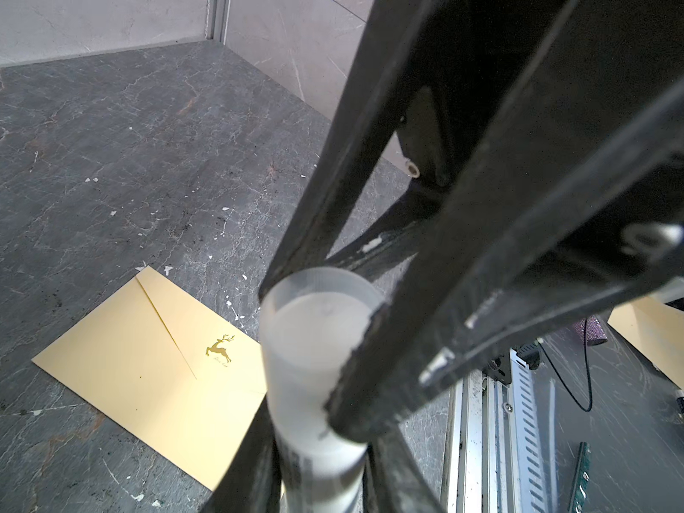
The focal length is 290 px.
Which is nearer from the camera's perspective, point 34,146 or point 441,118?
point 441,118

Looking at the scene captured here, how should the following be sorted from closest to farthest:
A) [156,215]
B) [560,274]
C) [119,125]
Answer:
1. [560,274]
2. [156,215]
3. [119,125]

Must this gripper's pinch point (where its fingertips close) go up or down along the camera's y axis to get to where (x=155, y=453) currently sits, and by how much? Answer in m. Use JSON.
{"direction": "down", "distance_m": 0.094}

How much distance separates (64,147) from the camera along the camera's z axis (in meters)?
0.316

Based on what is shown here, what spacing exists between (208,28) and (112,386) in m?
0.749

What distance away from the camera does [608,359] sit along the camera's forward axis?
57.5 cm

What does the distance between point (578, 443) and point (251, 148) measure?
24.57 inches

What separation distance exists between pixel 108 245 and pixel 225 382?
0.181 metres

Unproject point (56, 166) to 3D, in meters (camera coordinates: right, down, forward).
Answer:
(-0.325, -0.095, 0.300)

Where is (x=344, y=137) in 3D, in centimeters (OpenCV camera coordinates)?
(0.0, -2.4, 6.1)

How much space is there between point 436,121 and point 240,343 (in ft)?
0.901

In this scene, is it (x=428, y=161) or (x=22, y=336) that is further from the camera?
(x=22, y=336)

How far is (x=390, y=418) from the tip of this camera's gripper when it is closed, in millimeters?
55

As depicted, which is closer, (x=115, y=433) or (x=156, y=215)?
(x=115, y=433)

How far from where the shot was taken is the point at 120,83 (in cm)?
41.7

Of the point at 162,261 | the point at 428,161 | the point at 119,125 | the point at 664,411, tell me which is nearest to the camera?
the point at 428,161

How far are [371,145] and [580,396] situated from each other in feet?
1.951

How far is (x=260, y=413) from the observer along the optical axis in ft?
0.263

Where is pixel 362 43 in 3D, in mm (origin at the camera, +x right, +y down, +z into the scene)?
(5, -45, 62)

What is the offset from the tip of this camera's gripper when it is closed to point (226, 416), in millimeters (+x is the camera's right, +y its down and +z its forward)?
(-94, 83, 153)

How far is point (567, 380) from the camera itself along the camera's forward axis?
0.488 m

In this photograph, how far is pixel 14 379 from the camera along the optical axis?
0.201 meters

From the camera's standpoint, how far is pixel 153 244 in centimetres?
30.3

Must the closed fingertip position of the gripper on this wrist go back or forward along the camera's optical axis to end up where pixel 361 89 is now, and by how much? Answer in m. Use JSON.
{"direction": "back", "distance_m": 0.035}

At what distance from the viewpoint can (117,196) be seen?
315mm

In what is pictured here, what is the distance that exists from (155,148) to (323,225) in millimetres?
428

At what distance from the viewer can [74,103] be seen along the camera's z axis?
0.357 m
